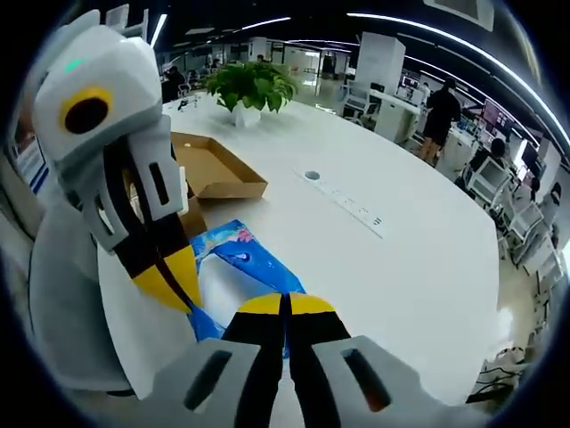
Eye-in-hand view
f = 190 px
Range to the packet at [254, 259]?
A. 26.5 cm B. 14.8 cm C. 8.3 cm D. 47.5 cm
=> B. 14.8 cm
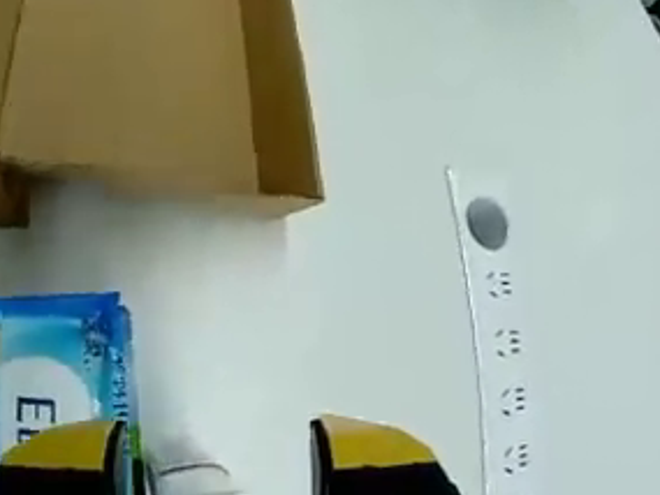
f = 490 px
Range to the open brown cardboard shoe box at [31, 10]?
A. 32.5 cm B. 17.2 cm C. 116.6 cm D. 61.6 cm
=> B. 17.2 cm
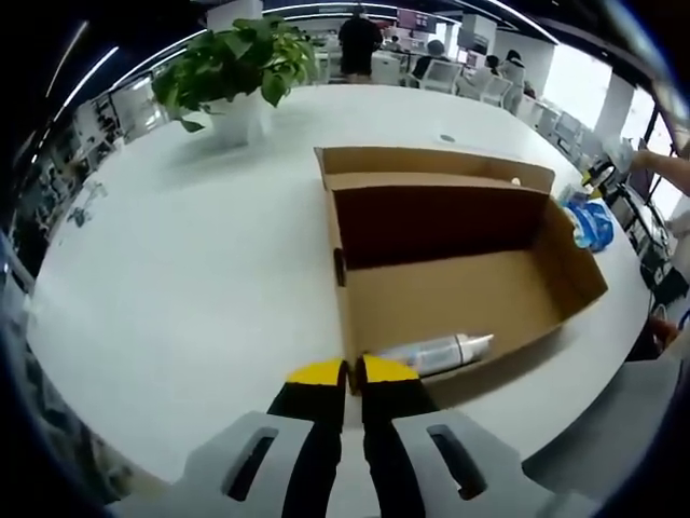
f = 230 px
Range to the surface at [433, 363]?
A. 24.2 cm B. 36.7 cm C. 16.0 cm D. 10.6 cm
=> C. 16.0 cm
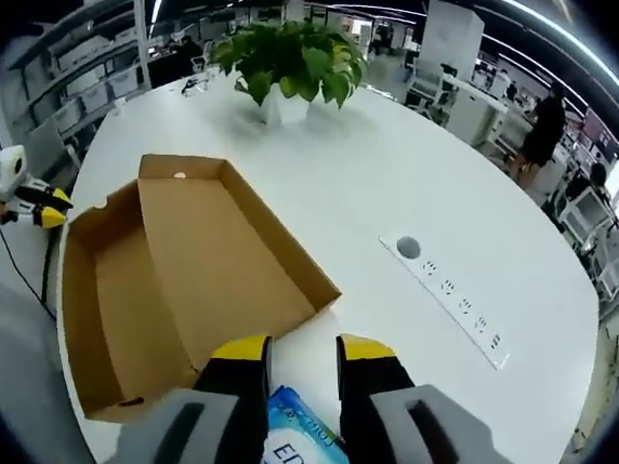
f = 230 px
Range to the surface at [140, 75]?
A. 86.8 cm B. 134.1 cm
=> B. 134.1 cm
